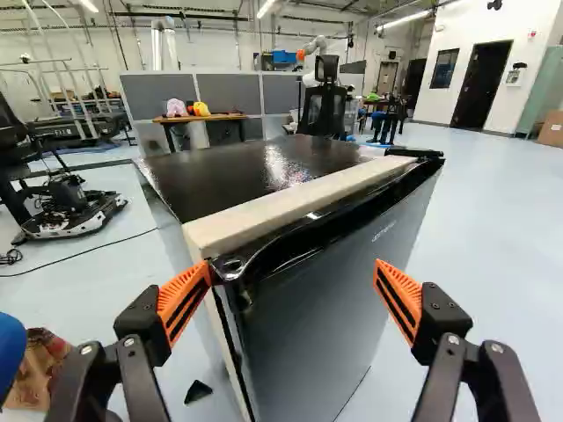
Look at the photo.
Operator: Who's closer to the camera, the spot at pixel [516, 83] or the spot at pixel [521, 200]?
Robot: spot at pixel [521, 200]
Operator: Who's closer to the camera, the spot at pixel [121, 116] or the spot at pixel [303, 90]?
Robot: spot at pixel [303, 90]
Operator: Who's closer to the camera, the spot at pixel [500, 96] or the spot at pixel [119, 178]?
Robot: spot at pixel [119, 178]
Operator: What's the length of the vector from the spot at pixel [121, 116] to the spot at pixel [244, 105] in feet?
Robot: 10.3
Operator: Estimate the real-world distance between the spot at pixel [516, 83] and the spot at pixel [500, 96]. Answer in feet.
Robot: 1.2
Operator: How far do you reckon the spot at pixel [119, 178] is from the spot at pixel [303, 90] in feet?
Robot: 8.3
Operator: Range to the spot at pixel [244, 105] in feet?
Robot: 9.4
